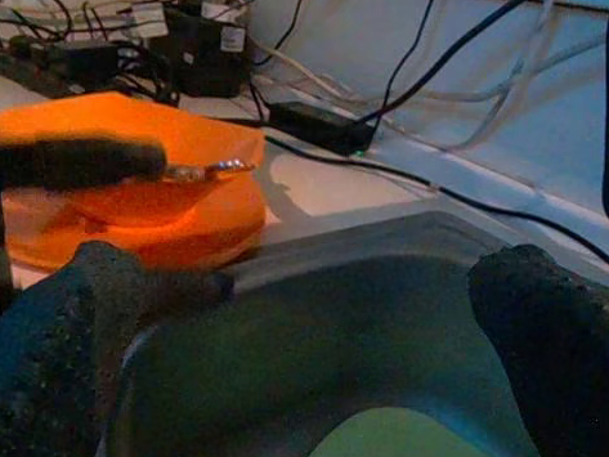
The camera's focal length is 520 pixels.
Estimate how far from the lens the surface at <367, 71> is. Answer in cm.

60.8

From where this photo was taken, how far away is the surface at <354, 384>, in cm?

43.9

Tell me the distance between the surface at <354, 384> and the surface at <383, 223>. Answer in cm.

13.9

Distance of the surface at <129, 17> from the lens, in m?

0.728

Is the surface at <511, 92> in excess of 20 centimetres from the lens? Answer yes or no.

yes

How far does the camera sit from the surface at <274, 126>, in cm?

64.8

